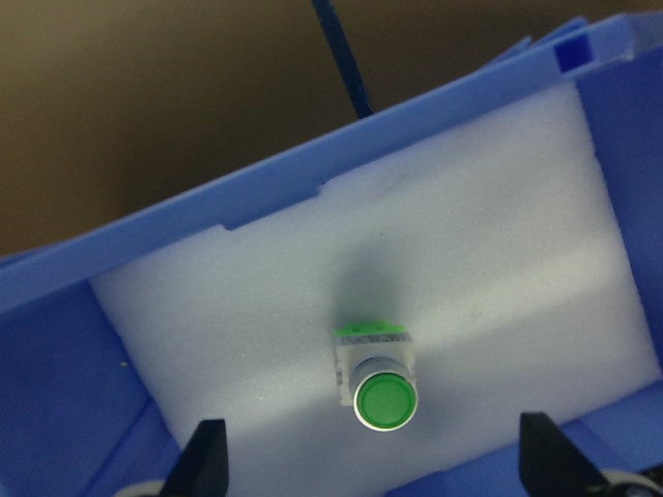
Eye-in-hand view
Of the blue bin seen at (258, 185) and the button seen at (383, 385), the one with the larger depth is the button.
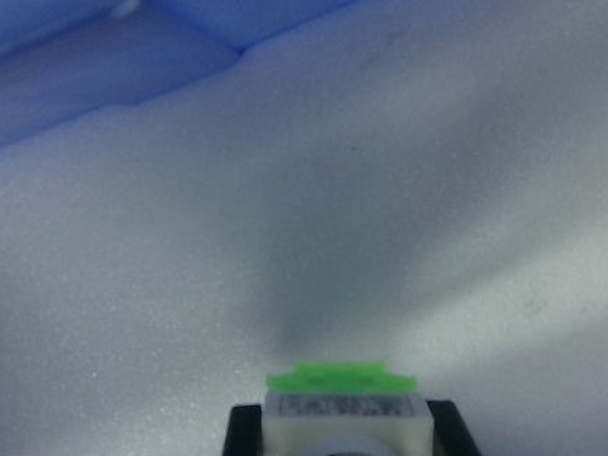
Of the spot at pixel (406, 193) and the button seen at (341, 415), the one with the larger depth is the spot at pixel (406, 193).
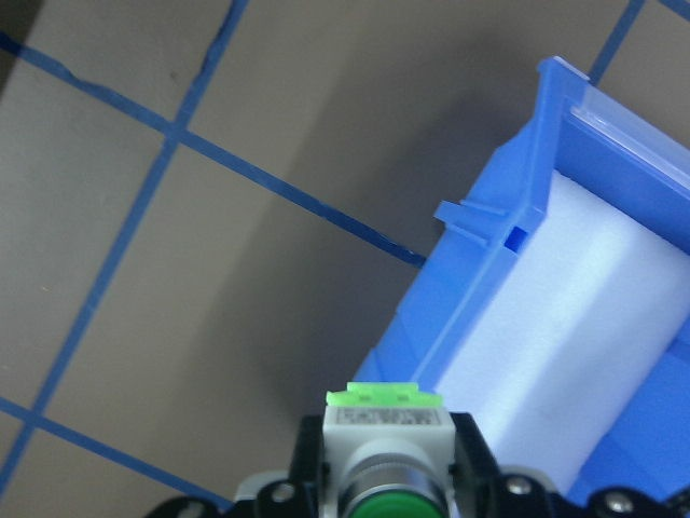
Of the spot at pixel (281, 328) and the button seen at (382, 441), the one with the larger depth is the spot at pixel (281, 328).
